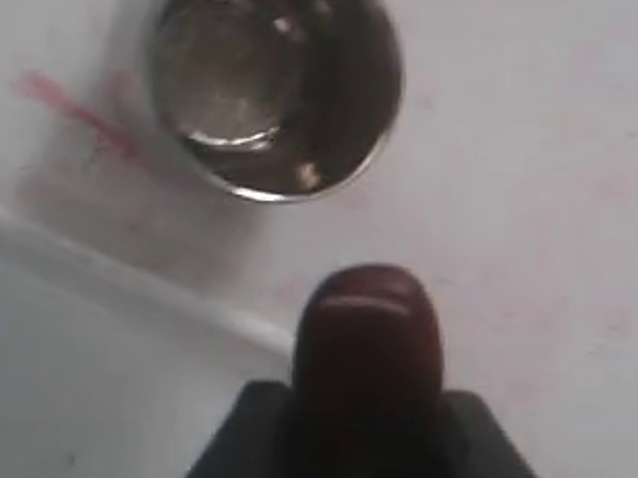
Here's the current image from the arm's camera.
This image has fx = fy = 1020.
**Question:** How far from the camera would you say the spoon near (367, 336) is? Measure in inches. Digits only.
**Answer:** 4.2

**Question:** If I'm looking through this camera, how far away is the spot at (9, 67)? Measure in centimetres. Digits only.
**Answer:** 30.7

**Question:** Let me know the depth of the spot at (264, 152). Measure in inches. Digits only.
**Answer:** 12.5

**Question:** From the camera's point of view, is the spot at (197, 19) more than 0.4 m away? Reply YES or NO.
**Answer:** NO

